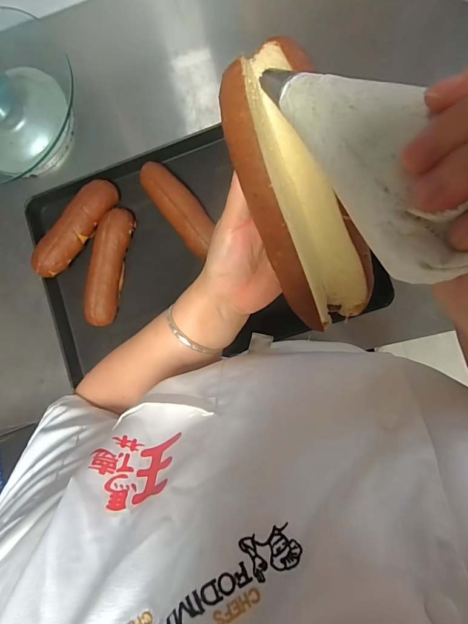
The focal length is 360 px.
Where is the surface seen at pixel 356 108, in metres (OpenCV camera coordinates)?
(0.053, -0.088, 0.156)

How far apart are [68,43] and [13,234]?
1.429 feet

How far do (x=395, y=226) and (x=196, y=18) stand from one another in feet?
2.888

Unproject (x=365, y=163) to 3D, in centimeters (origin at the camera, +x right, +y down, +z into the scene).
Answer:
(5.3, -6.0, 14.6)

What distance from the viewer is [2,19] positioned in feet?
2.292

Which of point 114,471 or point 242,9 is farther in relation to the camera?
point 242,9

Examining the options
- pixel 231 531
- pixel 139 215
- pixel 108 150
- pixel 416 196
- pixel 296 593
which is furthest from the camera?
pixel 108 150

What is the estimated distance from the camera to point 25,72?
0.675 meters

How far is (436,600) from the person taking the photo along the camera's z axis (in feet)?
0.522

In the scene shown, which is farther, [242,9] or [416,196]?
[242,9]

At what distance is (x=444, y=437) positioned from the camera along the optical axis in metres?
0.218

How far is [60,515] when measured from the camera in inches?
7.66

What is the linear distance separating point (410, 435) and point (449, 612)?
88 mm

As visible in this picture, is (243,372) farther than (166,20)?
No

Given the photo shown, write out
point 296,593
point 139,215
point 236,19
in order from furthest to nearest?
point 236,19
point 139,215
point 296,593

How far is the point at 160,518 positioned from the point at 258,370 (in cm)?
12.7

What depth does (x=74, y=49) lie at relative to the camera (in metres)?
0.793

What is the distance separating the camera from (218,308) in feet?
1.045

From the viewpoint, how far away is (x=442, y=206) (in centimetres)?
12.2

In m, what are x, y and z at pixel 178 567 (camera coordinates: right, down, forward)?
(-0.028, 0.129, 0.182)

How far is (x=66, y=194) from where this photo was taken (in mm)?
742

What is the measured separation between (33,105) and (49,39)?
0.198 m

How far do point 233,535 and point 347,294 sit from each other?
0.200 meters
